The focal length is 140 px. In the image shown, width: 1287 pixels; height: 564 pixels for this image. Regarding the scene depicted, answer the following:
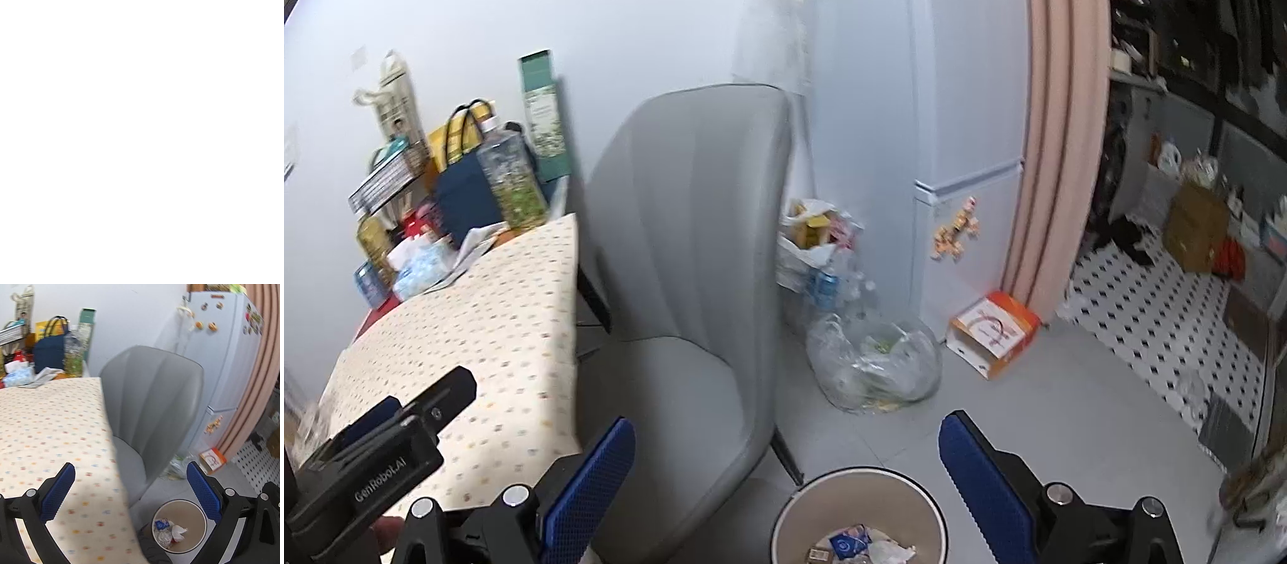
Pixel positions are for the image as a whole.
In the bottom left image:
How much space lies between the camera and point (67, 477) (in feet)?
0.299

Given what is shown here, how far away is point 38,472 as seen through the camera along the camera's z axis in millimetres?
190

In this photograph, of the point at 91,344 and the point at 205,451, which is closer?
the point at 91,344

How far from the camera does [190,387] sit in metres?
0.430

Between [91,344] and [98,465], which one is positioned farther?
[91,344]

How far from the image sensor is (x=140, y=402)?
2.007ft

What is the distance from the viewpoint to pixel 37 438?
247 millimetres

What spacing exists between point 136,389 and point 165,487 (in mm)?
784

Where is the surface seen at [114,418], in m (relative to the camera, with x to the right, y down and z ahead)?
(-0.124, -0.028, 0.686)

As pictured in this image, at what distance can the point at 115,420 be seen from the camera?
0.690 meters

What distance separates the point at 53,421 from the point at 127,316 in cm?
91.3

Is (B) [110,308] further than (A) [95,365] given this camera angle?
No

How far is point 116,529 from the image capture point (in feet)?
0.504

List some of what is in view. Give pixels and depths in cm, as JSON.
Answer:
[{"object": "dotted-cloth bench", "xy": [27, 437], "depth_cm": 24.0}]

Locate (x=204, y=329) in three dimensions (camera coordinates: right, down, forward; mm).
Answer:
(464, -652, 747)

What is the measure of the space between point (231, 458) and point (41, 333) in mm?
1852

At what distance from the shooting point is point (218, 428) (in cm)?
107.7

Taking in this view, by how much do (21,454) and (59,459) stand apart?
3.56 inches
